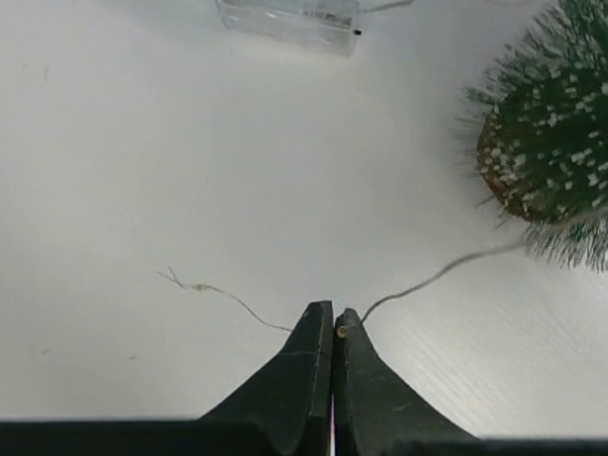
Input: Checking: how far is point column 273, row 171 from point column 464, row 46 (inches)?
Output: Just about 5.2 inches.
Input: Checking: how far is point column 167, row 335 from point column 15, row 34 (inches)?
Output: Just about 8.1 inches.
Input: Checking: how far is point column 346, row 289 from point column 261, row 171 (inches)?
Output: Just about 3.3 inches.
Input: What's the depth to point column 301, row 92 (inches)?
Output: 13.4 inches from the camera.
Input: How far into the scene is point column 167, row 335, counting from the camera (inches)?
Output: 13.3 inches, roughly.
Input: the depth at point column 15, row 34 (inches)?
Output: Somewhere near 14.1 inches.
